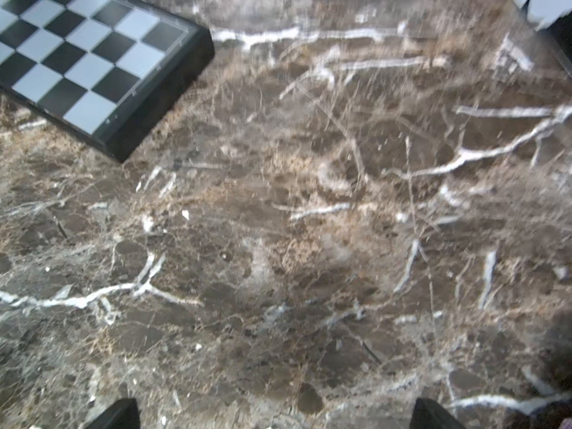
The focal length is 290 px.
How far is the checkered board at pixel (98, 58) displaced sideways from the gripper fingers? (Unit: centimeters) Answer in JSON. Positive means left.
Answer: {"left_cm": 15.8}
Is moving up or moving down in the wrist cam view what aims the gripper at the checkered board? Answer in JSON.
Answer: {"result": "up"}
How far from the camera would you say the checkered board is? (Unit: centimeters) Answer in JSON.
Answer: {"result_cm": 25.8}
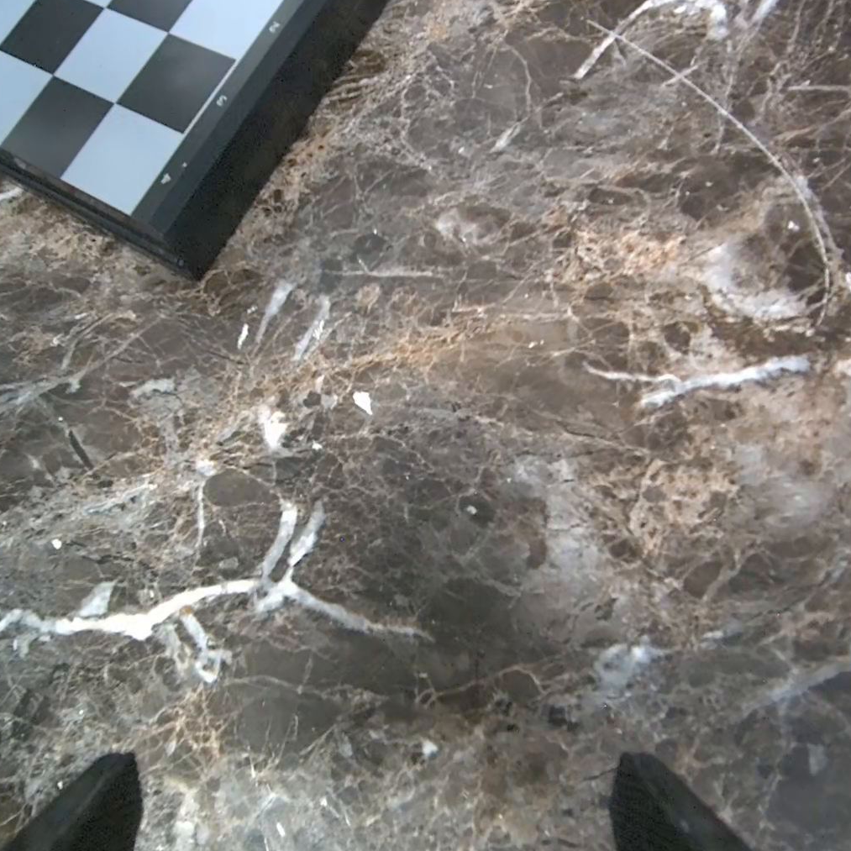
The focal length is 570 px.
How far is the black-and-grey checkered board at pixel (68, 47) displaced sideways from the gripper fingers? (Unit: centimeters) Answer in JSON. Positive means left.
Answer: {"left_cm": 11.4}
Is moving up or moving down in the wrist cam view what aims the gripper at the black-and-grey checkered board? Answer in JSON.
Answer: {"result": "up"}
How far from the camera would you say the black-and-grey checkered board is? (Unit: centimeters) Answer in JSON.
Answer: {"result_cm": 20.9}
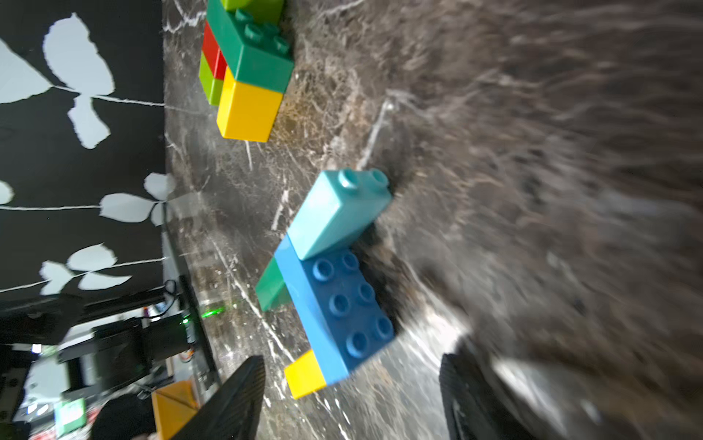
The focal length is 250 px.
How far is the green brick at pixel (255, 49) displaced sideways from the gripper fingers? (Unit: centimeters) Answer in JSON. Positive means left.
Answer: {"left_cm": 5.1}
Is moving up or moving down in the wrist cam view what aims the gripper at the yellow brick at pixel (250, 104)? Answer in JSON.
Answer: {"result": "up"}
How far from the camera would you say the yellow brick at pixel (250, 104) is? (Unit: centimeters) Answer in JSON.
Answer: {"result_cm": 15.6}
